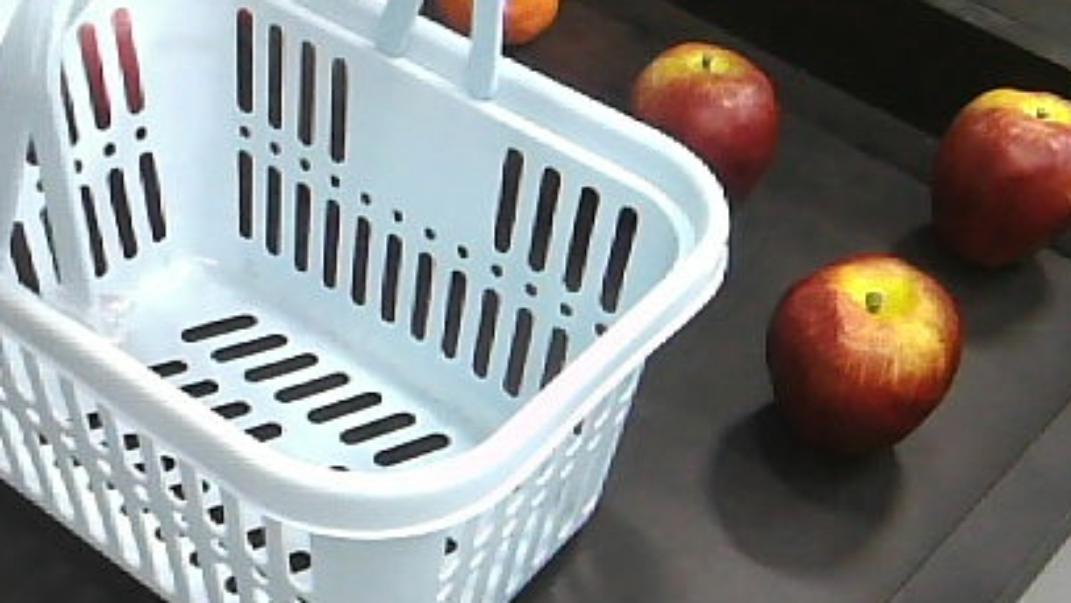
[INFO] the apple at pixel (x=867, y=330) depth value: 50.8 cm
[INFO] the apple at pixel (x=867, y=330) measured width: 7.4 cm
